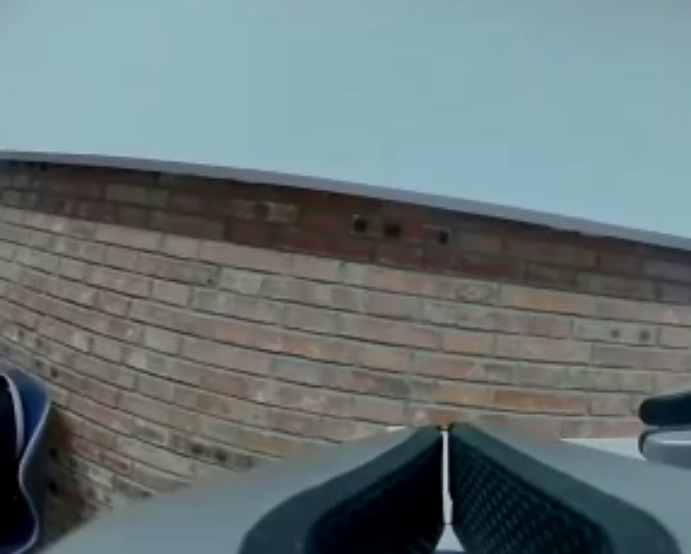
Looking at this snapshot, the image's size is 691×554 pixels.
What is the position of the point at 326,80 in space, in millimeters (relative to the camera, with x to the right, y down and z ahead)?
(-57, -437, 762)

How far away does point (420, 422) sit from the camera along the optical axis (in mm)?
778

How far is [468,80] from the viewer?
710mm

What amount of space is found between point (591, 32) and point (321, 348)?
3.437 ft

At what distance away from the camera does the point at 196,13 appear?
33.50 inches

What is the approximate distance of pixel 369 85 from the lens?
2.442 feet

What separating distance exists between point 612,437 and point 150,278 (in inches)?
48.06

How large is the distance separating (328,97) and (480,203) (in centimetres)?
40.5

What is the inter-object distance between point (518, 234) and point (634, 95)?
1.550 ft

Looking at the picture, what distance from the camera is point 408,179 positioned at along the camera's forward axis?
27.88 inches

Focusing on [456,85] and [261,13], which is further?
[261,13]

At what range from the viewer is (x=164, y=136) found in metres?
0.81

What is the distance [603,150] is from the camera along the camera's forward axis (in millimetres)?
644

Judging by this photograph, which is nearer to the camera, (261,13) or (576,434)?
(576,434)

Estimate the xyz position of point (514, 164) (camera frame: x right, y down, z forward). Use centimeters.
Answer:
(34.4, -23.6, 67.6)

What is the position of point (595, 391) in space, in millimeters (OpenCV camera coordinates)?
(577, 286, 708)

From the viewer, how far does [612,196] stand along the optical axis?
63.2 cm

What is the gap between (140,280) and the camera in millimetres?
936

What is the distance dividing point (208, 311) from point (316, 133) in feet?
1.61

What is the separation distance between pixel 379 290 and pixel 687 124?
0.90 meters

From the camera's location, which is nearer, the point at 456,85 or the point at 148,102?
the point at 456,85
